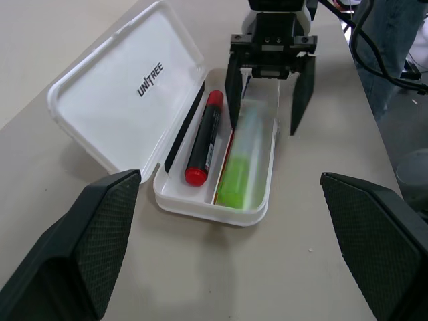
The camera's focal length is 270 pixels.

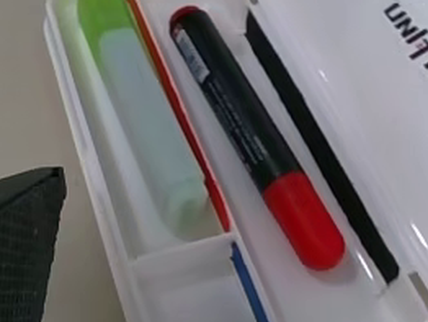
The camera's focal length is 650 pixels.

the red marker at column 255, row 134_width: 17 millimeters
